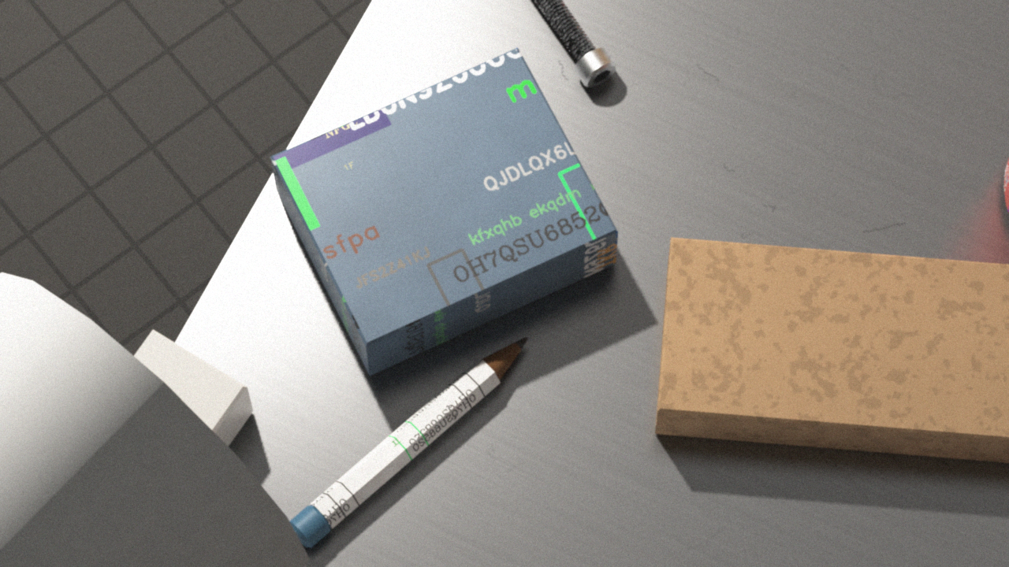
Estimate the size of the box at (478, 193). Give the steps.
Actual size: about 8.9 cm
Edges: (315, 268), (573, 150)
Apparent size = sqrt((573 - 315)^2 + (268 - 150)^2) = 284 px
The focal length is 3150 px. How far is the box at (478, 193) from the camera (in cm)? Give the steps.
Distance from the camera = focal length * actual size / apparent size = 3150 * 8.9 / 284 = 98.7 cm
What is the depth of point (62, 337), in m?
0.583
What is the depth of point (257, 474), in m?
0.982
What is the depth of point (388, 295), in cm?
97.3
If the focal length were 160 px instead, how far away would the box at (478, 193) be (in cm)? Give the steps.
Distance from the camera = focal length * actual size / apparent size = 160 * 8.9 / 284 = 5.0 cm
